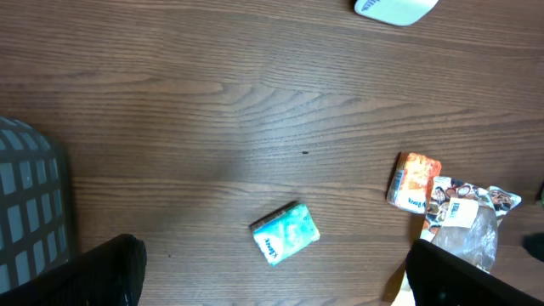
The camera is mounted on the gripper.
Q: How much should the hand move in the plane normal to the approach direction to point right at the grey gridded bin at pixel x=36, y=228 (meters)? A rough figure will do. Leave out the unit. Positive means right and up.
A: (-0.20, -0.09)
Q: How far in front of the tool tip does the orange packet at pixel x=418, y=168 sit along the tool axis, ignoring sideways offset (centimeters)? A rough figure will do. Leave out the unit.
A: 25
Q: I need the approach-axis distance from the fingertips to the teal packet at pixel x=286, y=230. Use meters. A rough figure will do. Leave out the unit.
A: 0.19
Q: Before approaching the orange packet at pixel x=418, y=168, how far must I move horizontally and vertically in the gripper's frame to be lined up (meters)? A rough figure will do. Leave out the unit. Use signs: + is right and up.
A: (0.19, -0.11)
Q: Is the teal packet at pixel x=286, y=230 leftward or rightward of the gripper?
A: right
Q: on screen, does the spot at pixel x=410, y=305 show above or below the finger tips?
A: below
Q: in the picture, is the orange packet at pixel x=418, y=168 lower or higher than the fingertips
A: higher
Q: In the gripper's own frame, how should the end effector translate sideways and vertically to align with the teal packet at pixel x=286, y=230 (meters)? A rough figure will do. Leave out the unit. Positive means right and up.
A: (0.02, -0.16)
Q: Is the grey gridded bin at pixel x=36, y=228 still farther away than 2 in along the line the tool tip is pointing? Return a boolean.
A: true
